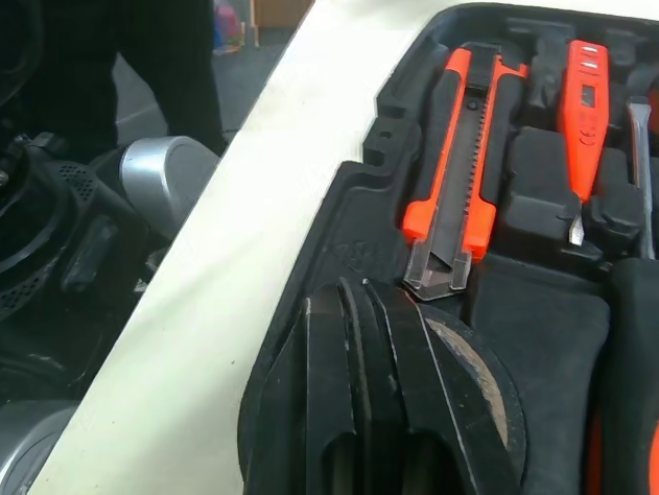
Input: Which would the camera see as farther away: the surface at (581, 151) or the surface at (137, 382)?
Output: the surface at (581, 151)
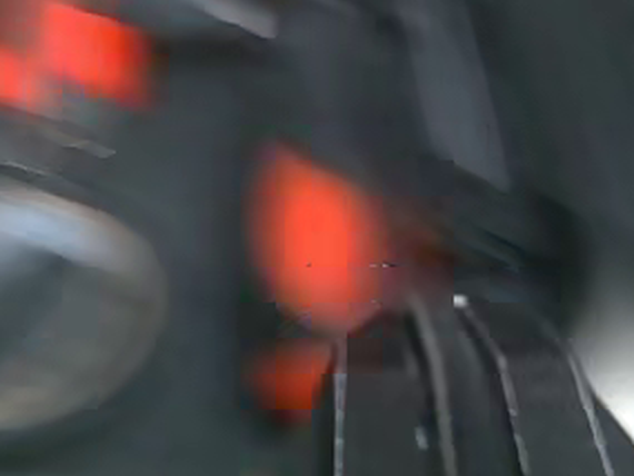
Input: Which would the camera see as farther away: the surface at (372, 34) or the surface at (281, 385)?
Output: the surface at (372, 34)
